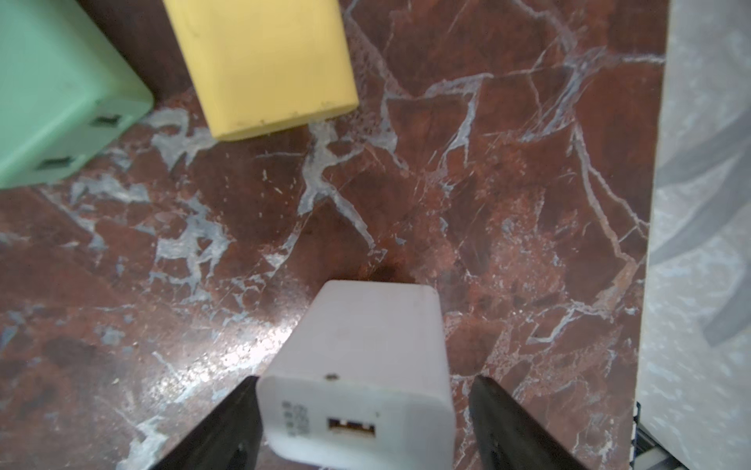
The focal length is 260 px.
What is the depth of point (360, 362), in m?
0.069
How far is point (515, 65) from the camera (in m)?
0.106
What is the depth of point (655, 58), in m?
0.118
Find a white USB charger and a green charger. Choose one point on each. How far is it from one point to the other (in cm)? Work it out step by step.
White USB charger: at (357, 366), depth ~ 6.8 cm
Green charger: at (53, 102), depth ~ 6.1 cm
Offset across the image ~ 9.2 cm
Depth offset = 6.8 - 6.1 = 0.7 cm
Total distance = sqrt(offset across the image**2 + depth offset**2) = sqrt(9.2**2 + 0.7**2) = 9.2 cm
